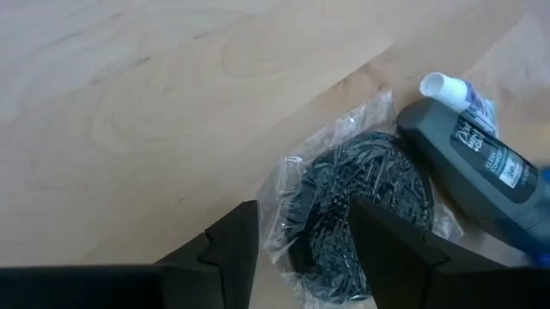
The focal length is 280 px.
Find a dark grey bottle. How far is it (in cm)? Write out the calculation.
Location: (468, 165)
Endpoints: (459, 206), (505, 145)
Size in pixels = √((505 − 459)² + (206 − 145)²) = 76 px
True size ≈ 4.2 cm
Distance from the camera = focal length × true size ÷ size in pixels = 280 × 4.2 ÷ 76 = 15.5 cm
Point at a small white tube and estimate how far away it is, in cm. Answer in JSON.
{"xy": [451, 90], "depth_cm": 15.9}
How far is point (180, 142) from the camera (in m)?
0.107
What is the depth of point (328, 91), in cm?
14.4
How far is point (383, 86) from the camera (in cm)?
16.3
